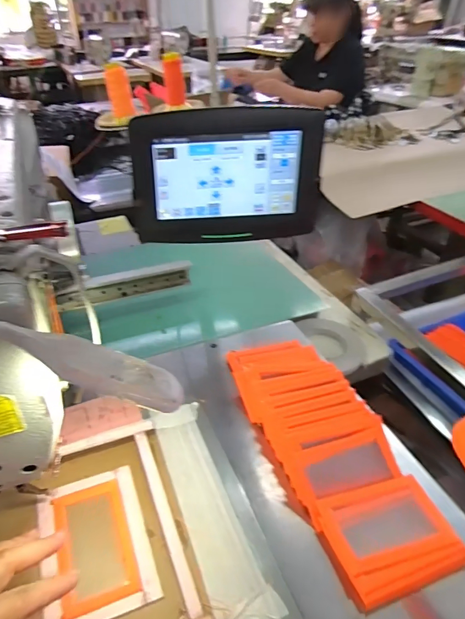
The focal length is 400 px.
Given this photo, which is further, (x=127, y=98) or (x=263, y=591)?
(x=127, y=98)

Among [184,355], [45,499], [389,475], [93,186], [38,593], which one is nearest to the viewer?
[38,593]

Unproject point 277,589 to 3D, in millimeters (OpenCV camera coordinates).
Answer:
(35, 229, 334)

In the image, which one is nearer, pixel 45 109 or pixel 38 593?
pixel 38 593

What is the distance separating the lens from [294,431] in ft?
1.36

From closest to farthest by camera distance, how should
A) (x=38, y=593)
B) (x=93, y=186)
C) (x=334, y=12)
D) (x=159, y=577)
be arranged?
(x=38, y=593) → (x=159, y=577) → (x=93, y=186) → (x=334, y=12)

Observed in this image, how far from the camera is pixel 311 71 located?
6.180ft

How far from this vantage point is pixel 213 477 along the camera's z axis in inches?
15.91

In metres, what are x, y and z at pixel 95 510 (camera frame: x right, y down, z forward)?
(-0.130, 0.190, 0.367)

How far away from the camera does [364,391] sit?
0.98 m

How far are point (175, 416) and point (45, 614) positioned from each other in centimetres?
21.5

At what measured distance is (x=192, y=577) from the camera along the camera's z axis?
326 millimetres

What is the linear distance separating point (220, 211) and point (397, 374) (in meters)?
0.50

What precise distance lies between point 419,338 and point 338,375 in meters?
0.30

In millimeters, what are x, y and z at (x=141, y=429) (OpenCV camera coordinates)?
(-101, 131, 431)

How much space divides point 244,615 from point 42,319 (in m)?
0.28

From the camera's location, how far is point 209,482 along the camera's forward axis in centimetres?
40.1

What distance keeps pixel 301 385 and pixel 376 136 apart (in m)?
1.34

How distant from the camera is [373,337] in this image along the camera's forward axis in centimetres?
76.0

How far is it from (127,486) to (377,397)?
70.9cm

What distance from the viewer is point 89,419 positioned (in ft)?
1.46

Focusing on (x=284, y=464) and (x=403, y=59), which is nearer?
(x=284, y=464)

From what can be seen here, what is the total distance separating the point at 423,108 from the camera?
1998 millimetres
